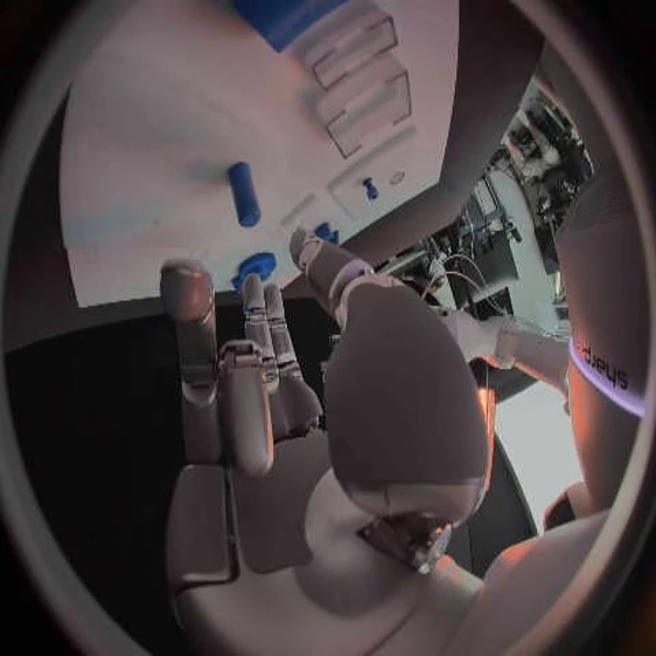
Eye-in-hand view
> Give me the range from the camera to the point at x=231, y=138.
8.8 centimetres or so.
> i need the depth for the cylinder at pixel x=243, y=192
Roughly 10.2 centimetres.
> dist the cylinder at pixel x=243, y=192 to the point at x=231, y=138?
Looks like 3.3 centimetres.
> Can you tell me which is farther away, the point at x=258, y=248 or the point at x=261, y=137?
It would be the point at x=258, y=248.
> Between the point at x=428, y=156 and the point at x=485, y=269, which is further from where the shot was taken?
The point at x=485, y=269 is further.
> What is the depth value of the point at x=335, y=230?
About 27.1 centimetres from the camera.
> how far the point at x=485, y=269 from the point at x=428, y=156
It comes to 147.0 centimetres.
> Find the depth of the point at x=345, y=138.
Looks like 11.0 centimetres.
